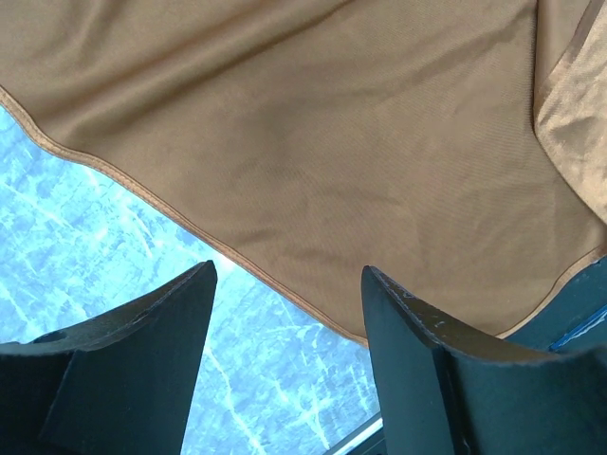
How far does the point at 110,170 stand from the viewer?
23.4cm

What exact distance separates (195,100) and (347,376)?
255 millimetres

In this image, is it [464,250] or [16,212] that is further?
[464,250]

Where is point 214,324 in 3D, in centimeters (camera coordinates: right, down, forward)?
(-6.7, 7.3, 28.6)

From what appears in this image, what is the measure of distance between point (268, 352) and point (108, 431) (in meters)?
0.24

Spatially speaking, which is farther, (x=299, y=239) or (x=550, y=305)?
(x=550, y=305)

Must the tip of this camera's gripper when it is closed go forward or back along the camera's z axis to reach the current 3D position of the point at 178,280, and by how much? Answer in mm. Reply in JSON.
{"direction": "back", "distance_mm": 27}

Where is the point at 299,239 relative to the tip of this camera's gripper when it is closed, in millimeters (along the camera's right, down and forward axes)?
(4, -11, 122)

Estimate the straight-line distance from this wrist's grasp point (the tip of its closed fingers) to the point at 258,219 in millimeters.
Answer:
117

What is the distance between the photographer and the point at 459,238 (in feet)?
0.96

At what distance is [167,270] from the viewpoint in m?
0.26

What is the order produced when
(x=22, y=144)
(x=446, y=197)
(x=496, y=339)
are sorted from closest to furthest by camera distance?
(x=496, y=339) → (x=22, y=144) → (x=446, y=197)

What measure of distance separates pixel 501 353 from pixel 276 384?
279 mm

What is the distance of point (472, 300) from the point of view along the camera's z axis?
319mm

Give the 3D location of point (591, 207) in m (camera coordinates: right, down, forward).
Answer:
(0.237, -0.019, 0.301)

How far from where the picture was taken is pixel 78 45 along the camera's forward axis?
20.8cm

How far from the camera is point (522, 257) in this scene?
1.021ft

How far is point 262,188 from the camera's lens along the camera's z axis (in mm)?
254

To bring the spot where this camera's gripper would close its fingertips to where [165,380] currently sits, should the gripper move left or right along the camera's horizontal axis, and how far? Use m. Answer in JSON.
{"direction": "left", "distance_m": 0.031}

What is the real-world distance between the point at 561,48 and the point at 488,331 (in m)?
0.23

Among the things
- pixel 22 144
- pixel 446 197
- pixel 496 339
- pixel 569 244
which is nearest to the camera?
pixel 496 339

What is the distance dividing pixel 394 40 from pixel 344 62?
3.5 cm

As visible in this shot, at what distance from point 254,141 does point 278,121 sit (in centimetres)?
2.0

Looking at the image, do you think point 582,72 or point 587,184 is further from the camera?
point 587,184

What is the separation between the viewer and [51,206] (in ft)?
0.77

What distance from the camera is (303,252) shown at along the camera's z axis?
10.87 inches

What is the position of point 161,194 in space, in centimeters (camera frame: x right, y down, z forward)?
(-9.3, -2.3, 24.4)
